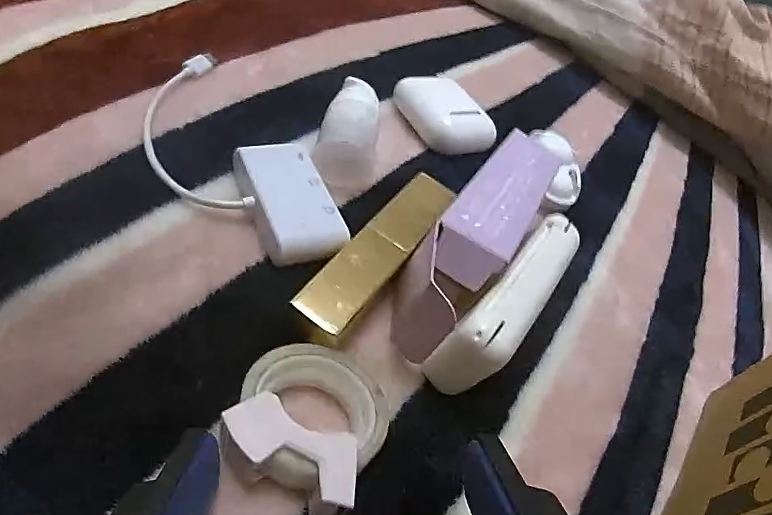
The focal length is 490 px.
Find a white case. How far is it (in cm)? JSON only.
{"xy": [489, 334], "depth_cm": 13.7}
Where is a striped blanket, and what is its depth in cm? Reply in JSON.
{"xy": [44, 316], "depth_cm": 13.2}
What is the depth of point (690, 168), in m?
0.332
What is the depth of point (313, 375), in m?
0.142
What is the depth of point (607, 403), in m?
0.171
